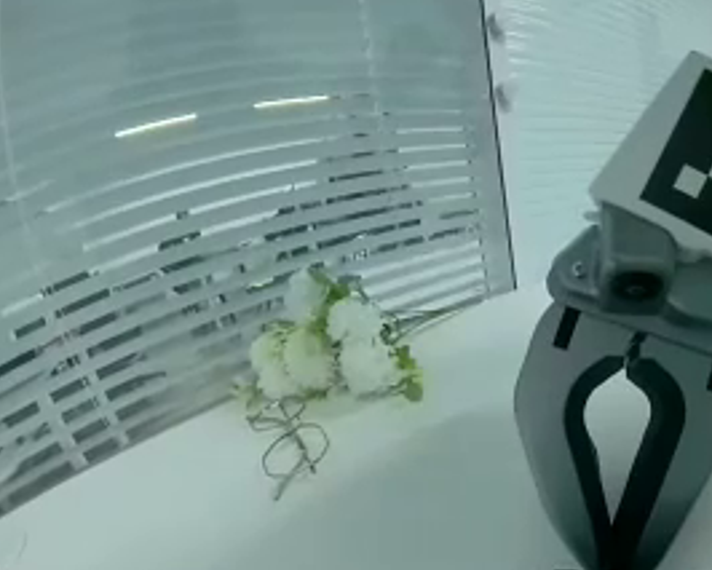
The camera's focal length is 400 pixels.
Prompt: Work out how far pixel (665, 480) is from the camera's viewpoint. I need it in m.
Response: 0.107 meters, roughly.

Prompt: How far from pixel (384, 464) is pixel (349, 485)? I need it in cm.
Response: Just about 3.1 centimeters.

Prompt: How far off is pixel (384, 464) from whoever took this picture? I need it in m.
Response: 0.293 meters.

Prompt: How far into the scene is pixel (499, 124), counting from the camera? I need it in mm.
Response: It's 590 millimeters away.

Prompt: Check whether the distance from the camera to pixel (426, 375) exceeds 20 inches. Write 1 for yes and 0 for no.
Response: 0

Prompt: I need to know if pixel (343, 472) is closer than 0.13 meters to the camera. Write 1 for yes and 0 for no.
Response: 0

